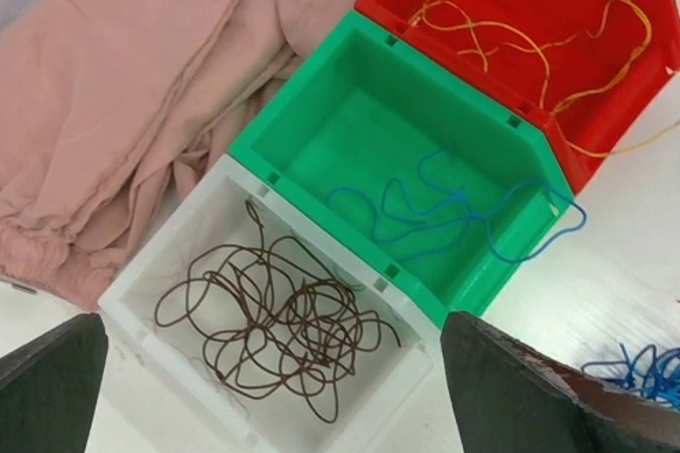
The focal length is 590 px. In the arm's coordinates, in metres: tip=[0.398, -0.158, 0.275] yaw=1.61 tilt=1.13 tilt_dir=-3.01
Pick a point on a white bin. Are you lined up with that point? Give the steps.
White bin: pixel (333, 452)
Going straight down, the gripper lands at: (347, 365)
Error right in the picture ≈ -0.008 m
Error up in the picture ≈ -0.052 m
Picture right, in the arm's axes = (cos(yaw), sin(yaw)) = (cos(1.61), sin(1.61)) = (-0.039, 0.999)
Picture up, in the arm's axes = (-sin(yaw), cos(yaw)) = (-0.999, -0.039)
Move = error right · picture right + error up · picture up = -0.008 · (-0.039, 0.999) + (-0.052) · (-0.999, -0.039) = (0.052, -0.006) m
New position = tip + move = (0.398, -0.158) + (0.052, -0.006) = (0.450, -0.164) m
Length of the move = √(0.052² + (-0.006)²) = 0.052 m
Lined up (within 0.02 m)? 0.052 ≥ 0.02, so no
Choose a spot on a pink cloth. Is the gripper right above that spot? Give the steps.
Pink cloth: pixel (101, 83)
Going straight down, the gripper lands at: (347, 365)
Error right in the picture ≈ -0.159 m
Error up in the picture ≈ 0.191 m
Picture right, in the arm's axes = (cos(yaw), sin(yaw)) = (cos(1.61), sin(1.61)) = (-0.039, 0.999)
Picture up, in the arm's axes = (-sin(yaw), cos(yaw)) = (-0.999, -0.039)
Move = error right · picture right + error up · picture up = -0.159 · (-0.039, 0.999) + 0.191 · (-0.999, -0.039) = (-0.185, -0.166) m
New position = tip + move = (0.398, -0.158) + (-0.185, -0.166) = (0.213, -0.324) m
Length of the move = √((-0.185)² + (-0.166)²) = 0.249 m
Lined up (within 0.02 m)? 0.249 ≥ 0.02, so no
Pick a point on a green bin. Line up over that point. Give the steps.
Green bin: pixel (333, 124)
Going straight down, the gripper lands at: (347, 365)
Error right in the picture ≈ -0.005 m
Error up in the picture ≈ 0.174 m
Picture right, in the arm's axes = (cos(yaw), sin(yaw)) = (cos(1.61), sin(1.61)) = (-0.039, 0.999)
Picture up, in the arm's axes = (-sin(yaw), cos(yaw)) = (-0.999, -0.039)
Move = error right · picture right + error up · picture up = -0.005 · (-0.039, 0.999) + 0.174 · (-0.999, -0.039) = (-0.174, -0.012) m
New position = tip + move = (0.398, -0.158) + (-0.174, -0.012) = (0.224, -0.170) m
Length of the move = √((-0.174)² + (-0.012)²) = 0.174 m
Lined up before moving (within 0.02 m)? 0.174 ≥ 0.02, so no
